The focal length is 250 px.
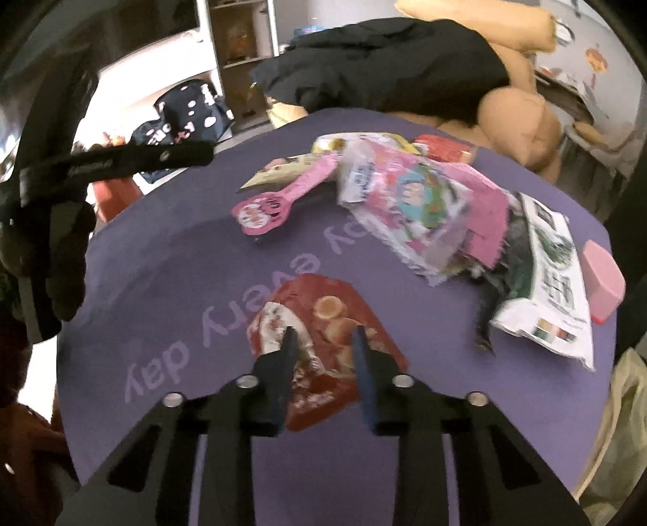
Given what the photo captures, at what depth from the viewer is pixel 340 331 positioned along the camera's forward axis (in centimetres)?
11.4

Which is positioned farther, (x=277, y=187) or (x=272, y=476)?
(x=277, y=187)

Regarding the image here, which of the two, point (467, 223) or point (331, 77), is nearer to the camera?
point (467, 223)

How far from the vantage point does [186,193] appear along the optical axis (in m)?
0.263

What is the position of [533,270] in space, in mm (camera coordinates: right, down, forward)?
(124, 3, 109)

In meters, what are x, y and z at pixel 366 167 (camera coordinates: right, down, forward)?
(0.032, -0.072, 0.177)

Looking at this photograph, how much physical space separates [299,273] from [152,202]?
0.244 meters

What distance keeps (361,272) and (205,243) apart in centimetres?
13.3

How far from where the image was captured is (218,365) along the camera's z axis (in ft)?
0.418

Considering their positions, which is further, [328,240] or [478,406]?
[328,240]

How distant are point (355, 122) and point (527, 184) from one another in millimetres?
272

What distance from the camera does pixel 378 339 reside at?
114 millimetres

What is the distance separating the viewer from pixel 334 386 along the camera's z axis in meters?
0.104

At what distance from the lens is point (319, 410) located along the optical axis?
102 millimetres

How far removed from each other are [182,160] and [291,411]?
163 millimetres

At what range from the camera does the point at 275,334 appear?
115 millimetres

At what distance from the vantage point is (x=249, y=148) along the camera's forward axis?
0.327 m

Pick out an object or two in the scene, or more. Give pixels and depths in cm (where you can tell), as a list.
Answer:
- red snack bag [323,324]: 11.6 cm
- pink block [603,275]
